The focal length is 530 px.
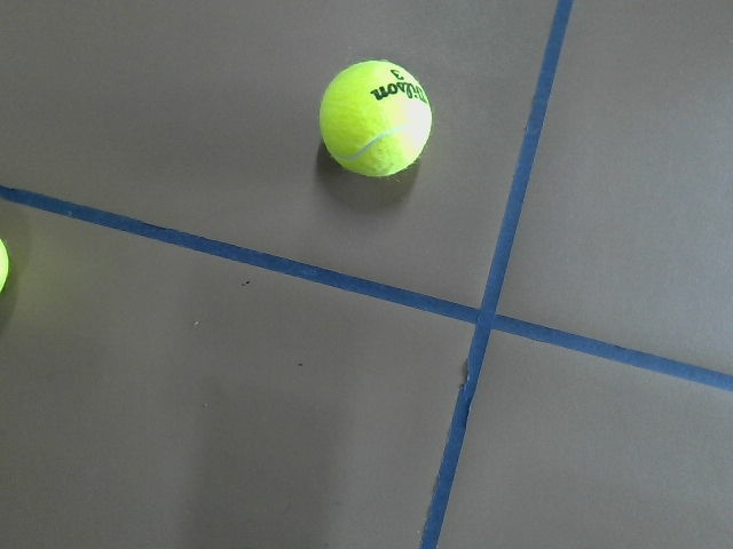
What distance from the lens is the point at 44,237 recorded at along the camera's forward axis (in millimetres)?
359

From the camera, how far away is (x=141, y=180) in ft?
1.18

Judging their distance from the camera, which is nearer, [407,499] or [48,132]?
[407,499]

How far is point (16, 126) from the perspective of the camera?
36.6cm

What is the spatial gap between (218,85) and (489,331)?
249 millimetres

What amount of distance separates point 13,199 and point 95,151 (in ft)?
0.21

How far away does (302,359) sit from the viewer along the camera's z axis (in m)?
0.35

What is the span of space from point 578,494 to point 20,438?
366mm

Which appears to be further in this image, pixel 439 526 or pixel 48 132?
pixel 48 132

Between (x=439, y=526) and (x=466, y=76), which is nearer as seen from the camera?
(x=439, y=526)

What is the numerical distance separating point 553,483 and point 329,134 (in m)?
0.26

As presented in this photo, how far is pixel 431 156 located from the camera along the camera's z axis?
35.7 centimetres

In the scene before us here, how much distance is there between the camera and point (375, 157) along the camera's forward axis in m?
0.31

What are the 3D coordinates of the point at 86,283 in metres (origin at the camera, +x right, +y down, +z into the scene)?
(-0.189, 0.007, 0.356)

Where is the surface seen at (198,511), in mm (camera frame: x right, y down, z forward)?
(-110, 155, 343)

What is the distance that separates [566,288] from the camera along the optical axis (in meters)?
0.35

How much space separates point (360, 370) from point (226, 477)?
111mm

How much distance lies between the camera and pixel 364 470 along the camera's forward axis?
1.123ft

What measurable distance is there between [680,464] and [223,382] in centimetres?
30.0

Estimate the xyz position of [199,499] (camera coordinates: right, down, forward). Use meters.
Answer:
(-0.109, 0.147, 0.343)

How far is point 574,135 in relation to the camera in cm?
35.6
